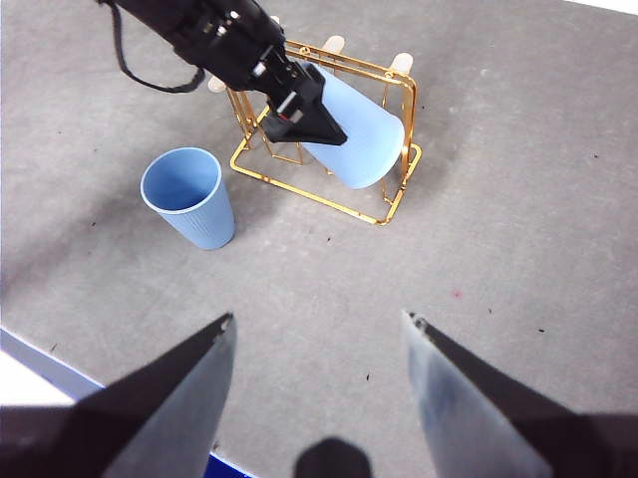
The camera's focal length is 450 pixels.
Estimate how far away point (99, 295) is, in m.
0.525
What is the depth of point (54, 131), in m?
0.650
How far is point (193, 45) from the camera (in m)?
0.331
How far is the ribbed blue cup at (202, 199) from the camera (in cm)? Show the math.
Actual span ≈ 11.0 cm
Opposite edges: (156, 159), (233, 226)
Span in pixels = √((233 - 156)² + (226 - 159)²) = 102 px
Distance = focal length · actual span / span in pixels = 450 · 11.0 / 102 = 48.5 cm
